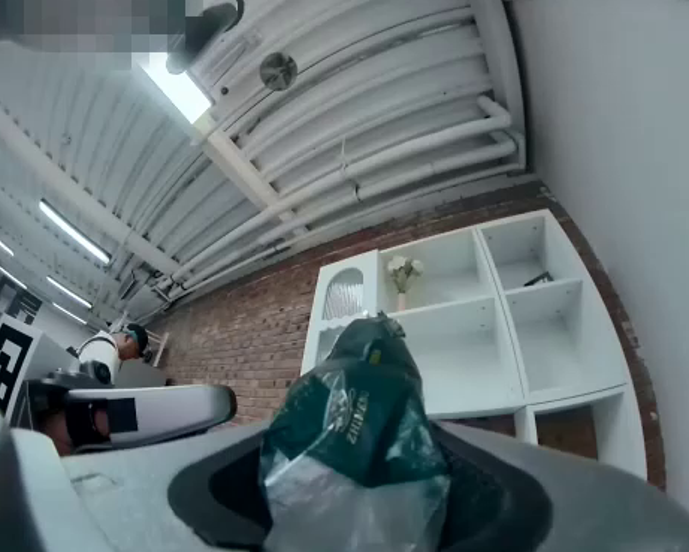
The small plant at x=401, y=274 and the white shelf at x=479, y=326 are 38 cm apart.
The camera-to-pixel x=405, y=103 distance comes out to 139 cm.
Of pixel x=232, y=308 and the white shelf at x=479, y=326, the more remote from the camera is pixel x=232, y=308.
